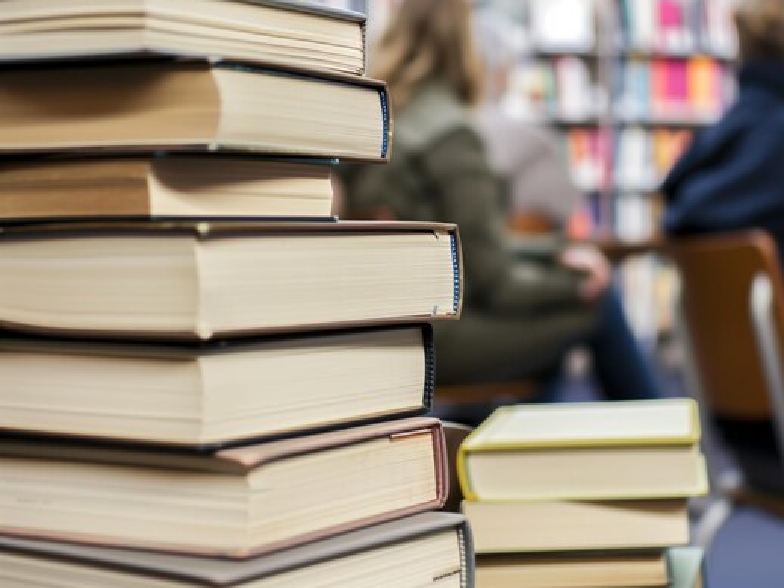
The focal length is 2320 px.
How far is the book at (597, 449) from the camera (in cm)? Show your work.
Edge pixels: (456, 458), (700, 447)
Real size ≈ 11.6 cm
Size in the image = √((700 - 456)² + (458 - 447)²) = 244 px
Depth = focal length × real size / size in the image = 2320 × 11.6 / 244 = 110.3 cm
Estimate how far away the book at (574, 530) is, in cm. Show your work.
Edge pixels: (471, 527), (689, 526)
Real size ≈ 10.4 cm
Size in the image = √((689 - 471)² + (527 - 526)²) = 218 px
Depth = focal length × real size / size in the image = 2320 × 10.4 / 218 = 110.7 cm
